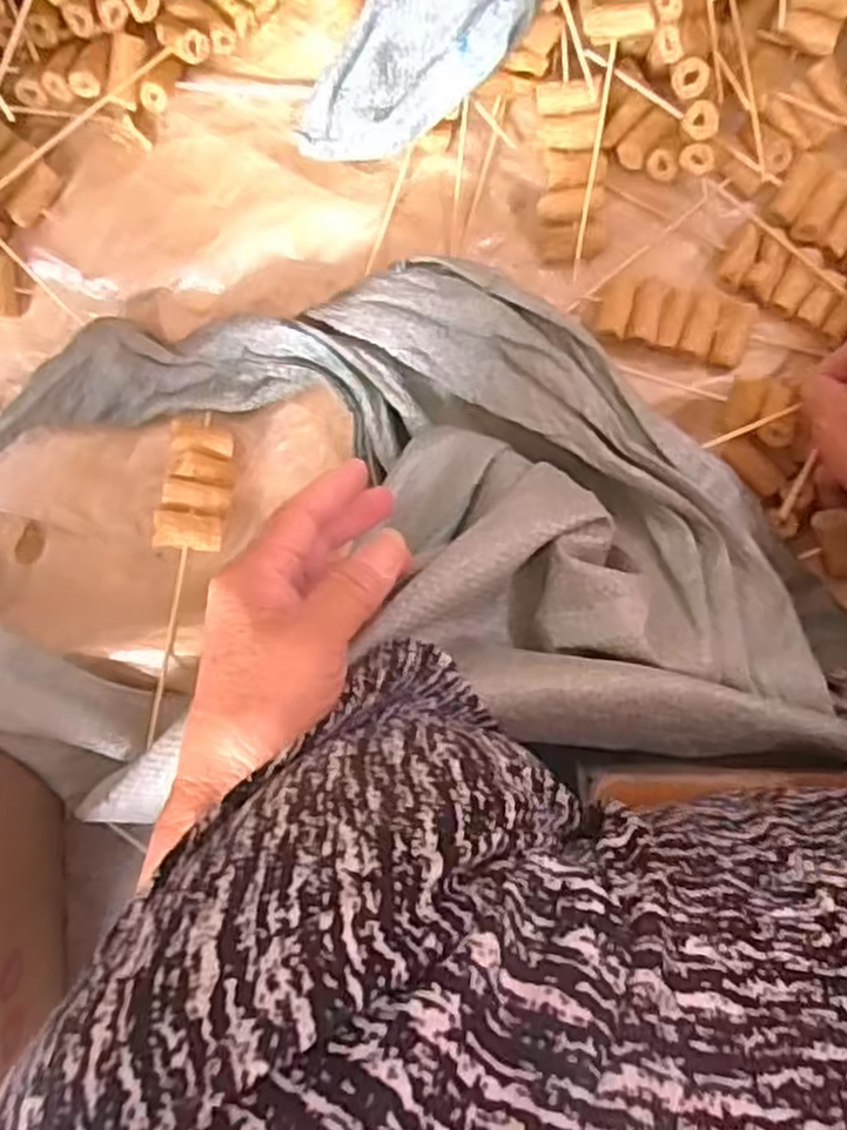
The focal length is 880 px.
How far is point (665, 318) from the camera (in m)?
0.522
